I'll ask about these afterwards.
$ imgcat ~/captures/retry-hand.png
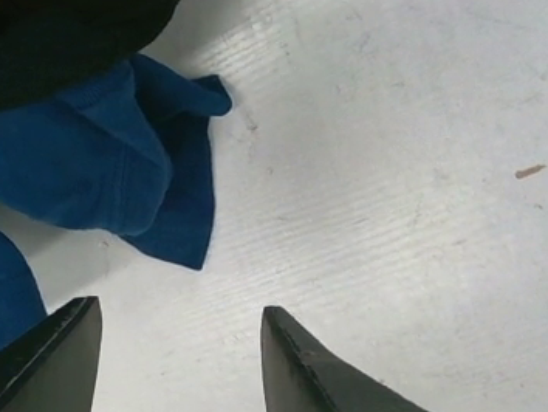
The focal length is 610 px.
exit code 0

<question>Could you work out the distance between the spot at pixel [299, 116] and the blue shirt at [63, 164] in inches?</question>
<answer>4.5 in.</answer>
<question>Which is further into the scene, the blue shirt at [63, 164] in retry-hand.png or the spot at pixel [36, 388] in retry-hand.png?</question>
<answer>The blue shirt at [63, 164] in retry-hand.png.</answer>
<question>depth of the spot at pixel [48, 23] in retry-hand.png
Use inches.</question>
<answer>6.0 in.</answer>
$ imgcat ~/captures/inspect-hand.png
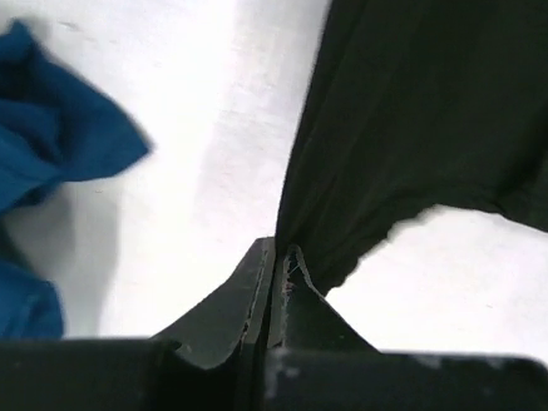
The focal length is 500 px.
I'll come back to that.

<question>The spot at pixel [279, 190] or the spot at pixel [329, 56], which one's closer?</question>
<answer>The spot at pixel [329, 56].</answer>
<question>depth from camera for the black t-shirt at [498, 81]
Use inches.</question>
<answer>9.0 in.</answer>
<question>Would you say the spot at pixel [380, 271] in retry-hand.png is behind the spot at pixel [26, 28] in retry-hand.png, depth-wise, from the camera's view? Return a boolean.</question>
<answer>True</answer>
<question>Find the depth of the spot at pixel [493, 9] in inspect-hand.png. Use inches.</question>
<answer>8.5 in.</answer>
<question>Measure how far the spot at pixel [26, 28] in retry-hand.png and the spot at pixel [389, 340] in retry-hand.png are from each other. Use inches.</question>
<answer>9.1 in.</answer>
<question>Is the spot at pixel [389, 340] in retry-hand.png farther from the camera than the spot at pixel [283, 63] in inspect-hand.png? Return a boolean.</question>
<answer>True</answer>
